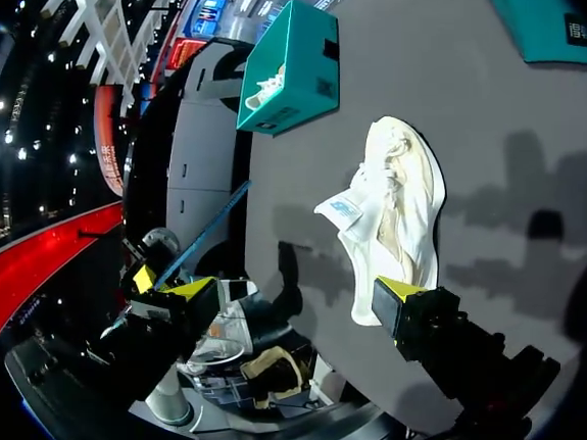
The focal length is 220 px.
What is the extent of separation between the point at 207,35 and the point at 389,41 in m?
6.779

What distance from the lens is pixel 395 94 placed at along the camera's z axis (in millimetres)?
292

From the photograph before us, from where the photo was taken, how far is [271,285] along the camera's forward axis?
767 millimetres

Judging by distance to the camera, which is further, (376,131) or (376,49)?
(376,49)

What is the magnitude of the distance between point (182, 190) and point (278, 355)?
2093 millimetres

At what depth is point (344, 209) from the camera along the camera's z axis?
216mm

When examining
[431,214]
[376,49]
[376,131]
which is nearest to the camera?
[431,214]

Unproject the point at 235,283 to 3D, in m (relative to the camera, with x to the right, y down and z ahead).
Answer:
(-0.633, 0.698, 2.245)

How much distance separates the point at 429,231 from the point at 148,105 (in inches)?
116.86

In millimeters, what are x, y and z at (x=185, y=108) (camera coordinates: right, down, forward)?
(-1343, -1341, 2167)

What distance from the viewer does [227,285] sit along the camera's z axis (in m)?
2.206

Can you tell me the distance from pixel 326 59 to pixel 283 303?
0.714 m

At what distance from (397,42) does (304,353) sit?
219.0cm

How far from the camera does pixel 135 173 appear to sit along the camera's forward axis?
206.4 cm

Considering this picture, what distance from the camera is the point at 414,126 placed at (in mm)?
271

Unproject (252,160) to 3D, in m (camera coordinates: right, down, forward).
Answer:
(-0.188, -0.270, 0.956)

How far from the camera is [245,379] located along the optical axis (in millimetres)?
1702

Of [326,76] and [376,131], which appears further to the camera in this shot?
[326,76]

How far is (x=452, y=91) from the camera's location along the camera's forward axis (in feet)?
0.660

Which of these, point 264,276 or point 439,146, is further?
point 264,276

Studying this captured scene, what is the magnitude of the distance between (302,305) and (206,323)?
52.2 cm

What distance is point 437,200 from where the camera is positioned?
9.32 inches

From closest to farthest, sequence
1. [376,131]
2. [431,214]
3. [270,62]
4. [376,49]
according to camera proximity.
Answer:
[431,214]
[376,131]
[376,49]
[270,62]
